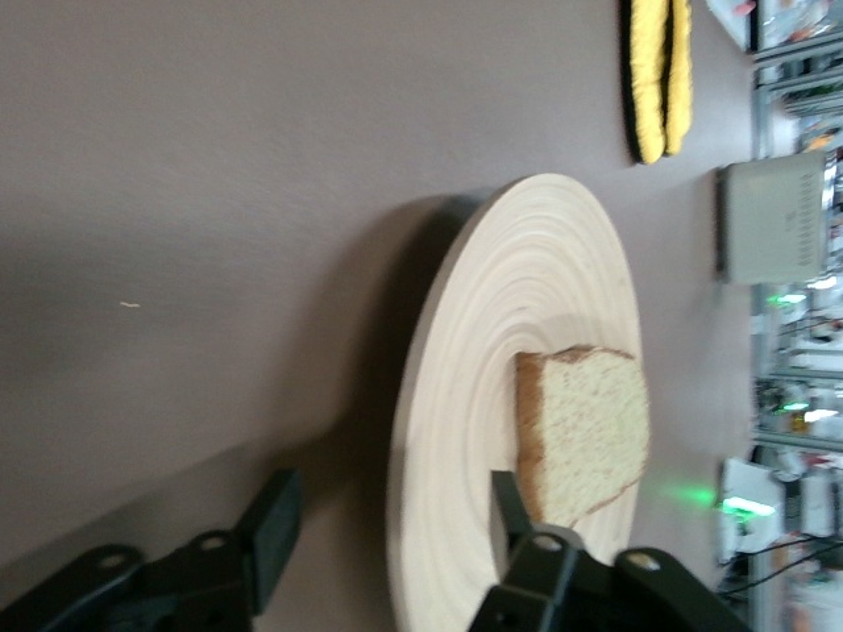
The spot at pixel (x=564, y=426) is 3.4 centimetres above the table.
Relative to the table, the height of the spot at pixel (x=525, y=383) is 1.9 centimetres.
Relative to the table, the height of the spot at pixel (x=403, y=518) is 4.0 centimetres.
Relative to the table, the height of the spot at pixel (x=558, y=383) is 3.2 centimetres.
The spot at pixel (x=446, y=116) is 0.0 centimetres above the table.
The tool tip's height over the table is 5.2 centimetres.
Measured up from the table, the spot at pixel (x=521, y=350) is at 1.5 centimetres.
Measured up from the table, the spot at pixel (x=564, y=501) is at 3.5 centimetres.
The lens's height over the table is 16.0 centimetres.
